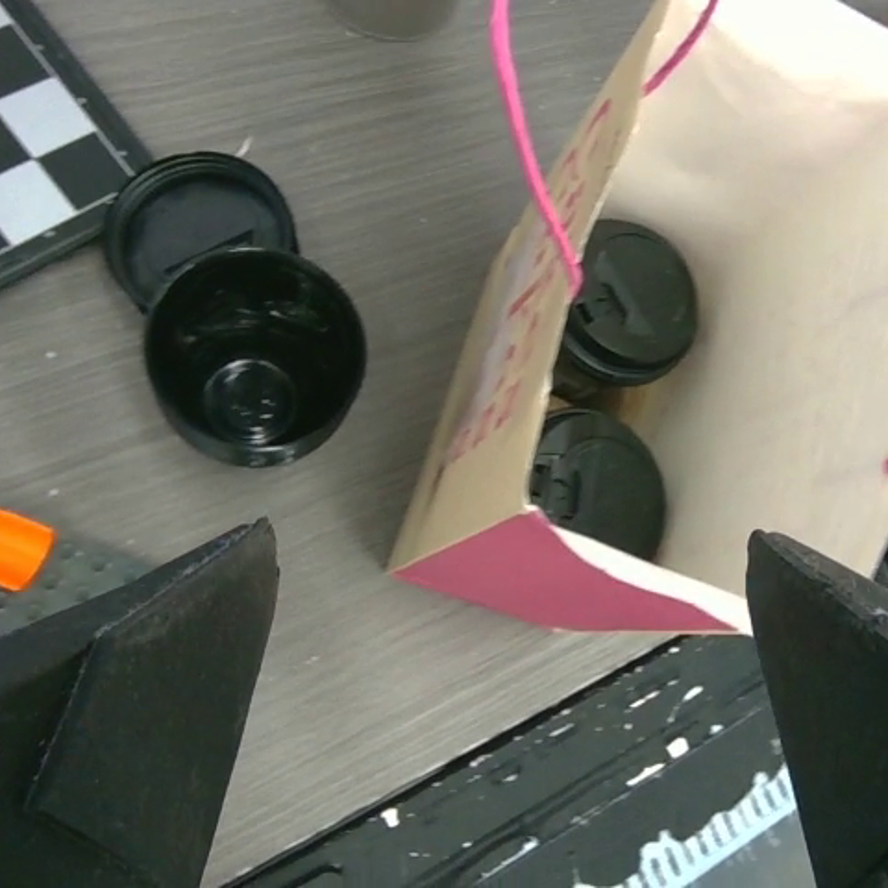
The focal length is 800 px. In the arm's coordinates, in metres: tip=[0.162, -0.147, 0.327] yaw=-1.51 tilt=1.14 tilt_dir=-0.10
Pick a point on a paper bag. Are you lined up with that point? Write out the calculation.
Paper bag: at (781, 158)
Spot straight below the gripper: (330, 613)
Gap right in the picture ≈ 0.161 m
Gap up in the picture ≈ 0.190 m
Picture right, in the arm's axes = (cos(yaw), sin(yaw)) = (cos(-1.51), sin(-1.51)) = (0.061, -0.998)
Picture up, in the arm's axes = (-sin(yaw), cos(yaw)) = (0.998, 0.061)
Move = gap right × picture right + gap up × picture up = 0.161 × (0.061, -0.998) + 0.190 × (0.998, 0.061) = (0.199, -0.149) m
Target = tip + move = (0.162, -0.147) + (0.199, -0.149) = (0.361, -0.296) m
Distance to move = √(0.199² + (-0.149)²) = 0.249 m
Lined up (within 0.02 m)? 0.249 ≥ 0.02, so no
